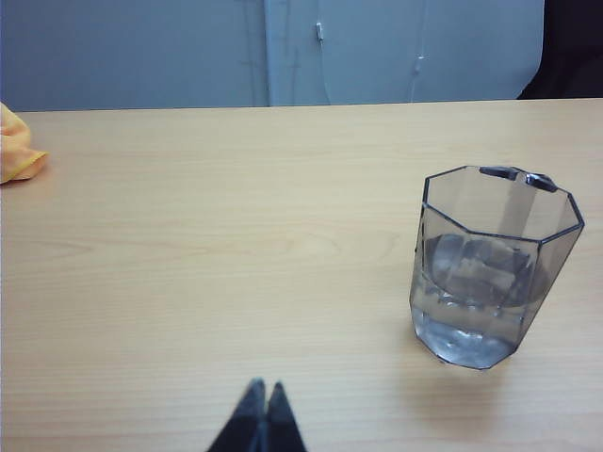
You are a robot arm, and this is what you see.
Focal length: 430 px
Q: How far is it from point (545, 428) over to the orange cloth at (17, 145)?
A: About 53.7 centimeters apart.
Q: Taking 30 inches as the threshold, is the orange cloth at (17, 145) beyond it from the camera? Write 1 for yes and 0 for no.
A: 0
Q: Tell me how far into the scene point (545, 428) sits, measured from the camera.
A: Depth: 22.6 centimeters.
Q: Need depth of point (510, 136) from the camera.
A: Close to 56.8 centimeters.
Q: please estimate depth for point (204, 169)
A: Looks like 48.7 centimeters.
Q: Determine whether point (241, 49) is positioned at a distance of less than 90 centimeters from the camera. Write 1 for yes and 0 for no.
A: 0
